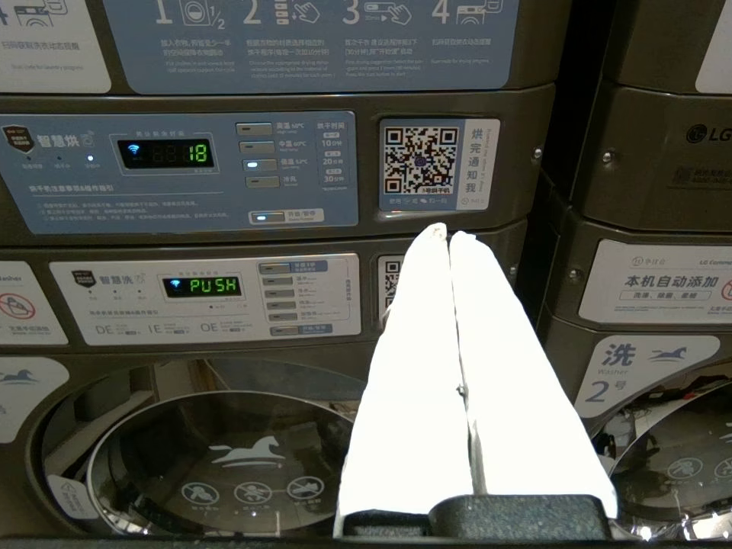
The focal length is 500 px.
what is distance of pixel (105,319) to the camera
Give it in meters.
0.501 m
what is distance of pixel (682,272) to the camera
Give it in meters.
0.486 m
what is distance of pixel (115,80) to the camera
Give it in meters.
0.366 m
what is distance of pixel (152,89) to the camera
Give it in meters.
0.370 m
